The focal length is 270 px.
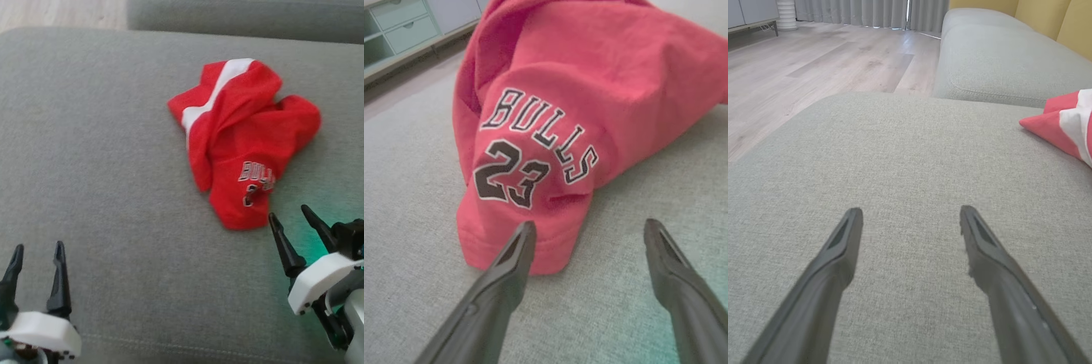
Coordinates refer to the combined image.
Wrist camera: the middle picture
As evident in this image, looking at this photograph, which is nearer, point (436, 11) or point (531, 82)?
point (531, 82)

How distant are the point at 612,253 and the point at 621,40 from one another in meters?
0.109

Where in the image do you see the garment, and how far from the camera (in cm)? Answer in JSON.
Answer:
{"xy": [586, 98], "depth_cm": 13.3}

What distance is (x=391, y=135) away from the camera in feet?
1.147

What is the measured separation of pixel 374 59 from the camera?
2081 millimetres

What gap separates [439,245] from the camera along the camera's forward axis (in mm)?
178

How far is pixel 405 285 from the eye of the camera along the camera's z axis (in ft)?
0.542

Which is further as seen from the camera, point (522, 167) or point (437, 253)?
point (437, 253)

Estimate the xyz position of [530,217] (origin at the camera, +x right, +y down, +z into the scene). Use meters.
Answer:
(-0.007, 0.017, 0.129)

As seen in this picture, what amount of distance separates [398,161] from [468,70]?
0.500ft

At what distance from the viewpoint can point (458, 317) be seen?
6.7cm

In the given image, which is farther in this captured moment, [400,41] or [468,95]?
[400,41]

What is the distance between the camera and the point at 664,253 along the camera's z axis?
0.081m

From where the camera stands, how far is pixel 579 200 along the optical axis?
0.142 metres

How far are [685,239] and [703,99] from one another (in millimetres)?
82

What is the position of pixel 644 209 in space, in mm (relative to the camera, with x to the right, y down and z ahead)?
(54, 15, 142)

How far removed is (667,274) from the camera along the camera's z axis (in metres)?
0.074

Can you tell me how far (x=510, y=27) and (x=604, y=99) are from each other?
0.240 feet
